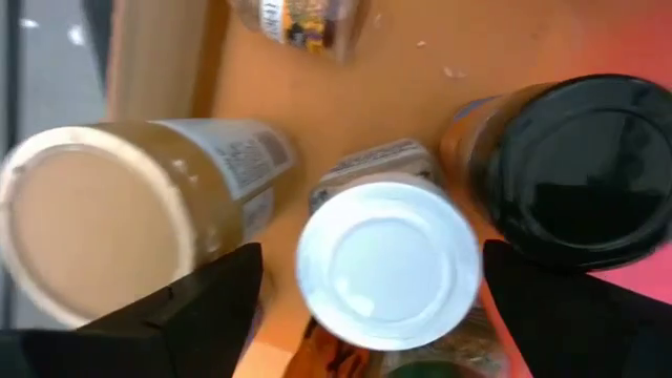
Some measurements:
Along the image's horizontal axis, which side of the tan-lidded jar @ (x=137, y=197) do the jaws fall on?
Right

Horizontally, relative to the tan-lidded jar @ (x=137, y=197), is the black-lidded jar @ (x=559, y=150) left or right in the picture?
Right

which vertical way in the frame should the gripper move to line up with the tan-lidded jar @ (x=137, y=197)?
Up

